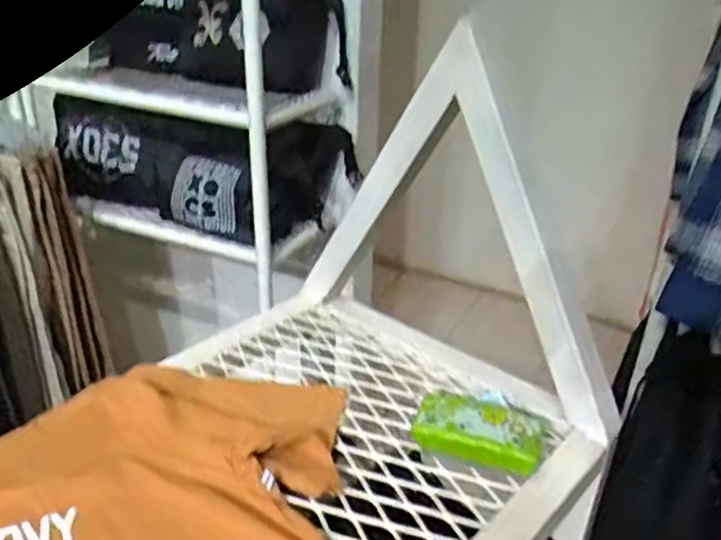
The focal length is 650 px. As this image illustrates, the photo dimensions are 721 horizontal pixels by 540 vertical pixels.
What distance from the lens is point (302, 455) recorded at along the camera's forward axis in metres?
0.55

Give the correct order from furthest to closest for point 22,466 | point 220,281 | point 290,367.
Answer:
point 220,281
point 290,367
point 22,466

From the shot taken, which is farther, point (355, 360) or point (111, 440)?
point (355, 360)

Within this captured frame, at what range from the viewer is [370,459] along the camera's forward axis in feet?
1.87

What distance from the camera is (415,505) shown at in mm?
523

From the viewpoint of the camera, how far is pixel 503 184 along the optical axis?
1.853 ft

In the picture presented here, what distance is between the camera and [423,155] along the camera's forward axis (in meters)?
0.64

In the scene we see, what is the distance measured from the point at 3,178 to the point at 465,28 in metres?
1.00

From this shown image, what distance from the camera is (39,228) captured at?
50.79 inches

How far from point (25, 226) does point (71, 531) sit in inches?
36.57

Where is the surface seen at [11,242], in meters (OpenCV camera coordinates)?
(-0.666, -0.053, 1.244)

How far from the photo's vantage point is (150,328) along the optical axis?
211.4 cm

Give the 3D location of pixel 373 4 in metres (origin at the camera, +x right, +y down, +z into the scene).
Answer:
(0.026, -0.549, 1.349)

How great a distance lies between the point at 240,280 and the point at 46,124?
0.63 meters

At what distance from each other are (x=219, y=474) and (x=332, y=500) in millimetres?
95

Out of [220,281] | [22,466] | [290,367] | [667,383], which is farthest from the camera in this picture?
[220,281]

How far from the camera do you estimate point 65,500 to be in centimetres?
51.2

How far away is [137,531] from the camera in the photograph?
494 millimetres

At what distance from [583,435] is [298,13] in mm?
1106

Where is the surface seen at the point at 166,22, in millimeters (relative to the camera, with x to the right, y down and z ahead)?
(-430, -548, 1447)

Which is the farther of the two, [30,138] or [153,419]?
[30,138]

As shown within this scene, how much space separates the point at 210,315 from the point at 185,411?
54.75 inches

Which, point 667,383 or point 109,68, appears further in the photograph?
point 109,68
